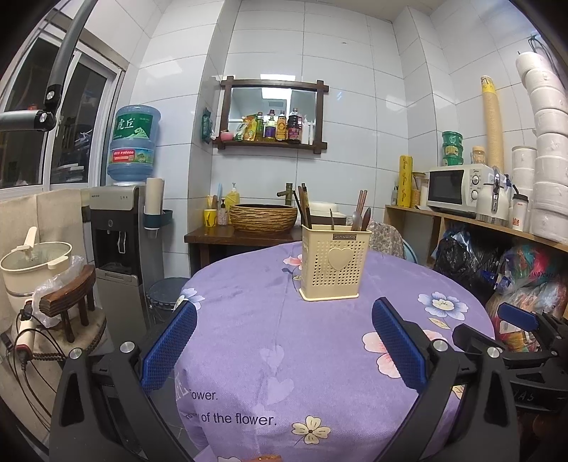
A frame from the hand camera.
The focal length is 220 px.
Estimate the real-world distance between the surface at (264, 343) and the surface at (107, 192). No need to be exact.
about 0.97 meters
What's the as-the-crow-flies distance from the surface at (272, 109) to the surface at (305, 216)? No need to be exact.
about 1.18 meters
Any idea how far the surface at (380, 215) is from the surface at (164, 198)? No need to be exact.
about 1.46 meters
Of the surface at (164, 198) and the surface at (264, 343), which one is farther from the camera?
the surface at (164, 198)
Depth of the surface at (305, 216) from the viewer? No need to be exact.
about 0.45 meters
Report the depth value at the surface at (179, 97). No need to be exact.
about 0.92 meters
Give me the range from the camera to the surface at (380, 215). No need to be exact.
about 1.53 meters
